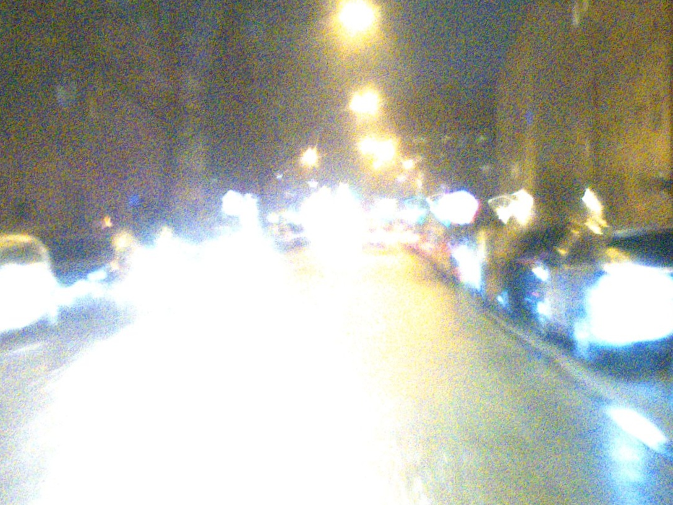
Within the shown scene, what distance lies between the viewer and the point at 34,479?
6.18 m

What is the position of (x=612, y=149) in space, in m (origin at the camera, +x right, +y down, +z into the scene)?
(13.93, -4.94, 49.54)

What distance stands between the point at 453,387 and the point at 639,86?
36.2 metres

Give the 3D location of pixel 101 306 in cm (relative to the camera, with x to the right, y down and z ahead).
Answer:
(-412, 89, 1785)

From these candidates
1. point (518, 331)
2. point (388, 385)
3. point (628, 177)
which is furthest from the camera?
point (628, 177)

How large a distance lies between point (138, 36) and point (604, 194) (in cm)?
2158

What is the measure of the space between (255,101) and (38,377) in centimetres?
3960

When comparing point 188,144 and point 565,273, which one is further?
point 188,144

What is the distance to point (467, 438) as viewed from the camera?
7.32 m

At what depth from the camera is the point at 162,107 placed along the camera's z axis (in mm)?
46196

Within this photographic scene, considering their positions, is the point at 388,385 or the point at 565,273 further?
the point at 565,273

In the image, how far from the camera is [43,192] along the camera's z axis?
57.3 metres

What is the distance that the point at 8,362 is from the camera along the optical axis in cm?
1140

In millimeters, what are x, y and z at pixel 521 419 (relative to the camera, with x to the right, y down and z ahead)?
(1486, 1282, 7998)

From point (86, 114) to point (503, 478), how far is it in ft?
69.4

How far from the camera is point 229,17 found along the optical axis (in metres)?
49.5

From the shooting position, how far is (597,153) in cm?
5510

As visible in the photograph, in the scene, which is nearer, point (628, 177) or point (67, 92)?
point (67, 92)

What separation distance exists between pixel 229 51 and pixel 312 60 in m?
4.26

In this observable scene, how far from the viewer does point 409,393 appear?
948 cm

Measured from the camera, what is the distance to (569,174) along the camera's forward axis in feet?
208

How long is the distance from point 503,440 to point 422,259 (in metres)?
40.5

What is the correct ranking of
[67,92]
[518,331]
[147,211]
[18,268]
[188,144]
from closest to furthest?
[18,268] → [518,331] → [67,92] → [188,144] → [147,211]
